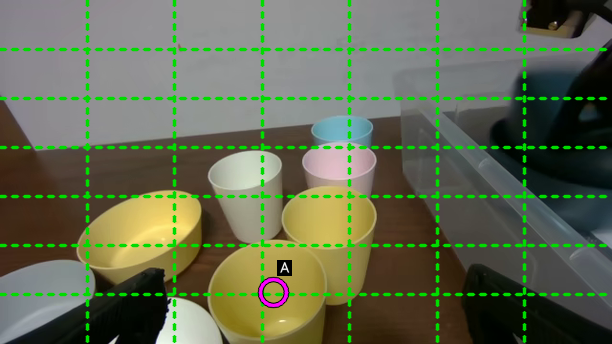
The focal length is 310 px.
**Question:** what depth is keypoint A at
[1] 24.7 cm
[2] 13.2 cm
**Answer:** [1]

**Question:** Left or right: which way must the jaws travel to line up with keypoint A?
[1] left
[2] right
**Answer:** [1]

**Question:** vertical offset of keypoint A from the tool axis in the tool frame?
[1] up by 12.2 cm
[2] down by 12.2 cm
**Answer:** [2]

